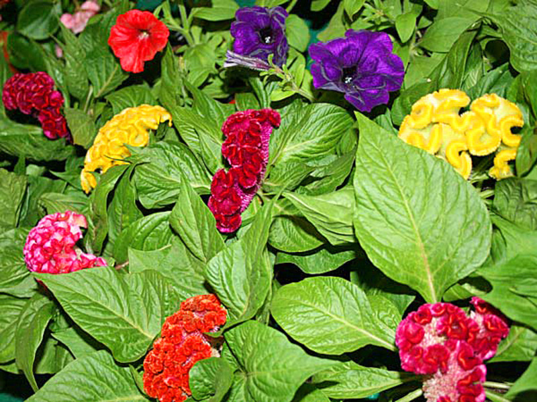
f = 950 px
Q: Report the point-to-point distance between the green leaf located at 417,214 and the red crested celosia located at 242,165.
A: 5.3 in
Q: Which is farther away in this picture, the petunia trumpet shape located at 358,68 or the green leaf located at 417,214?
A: the petunia trumpet shape
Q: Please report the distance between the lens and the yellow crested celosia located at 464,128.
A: 23.4 in
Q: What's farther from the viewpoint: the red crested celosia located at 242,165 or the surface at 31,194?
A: the surface at 31,194
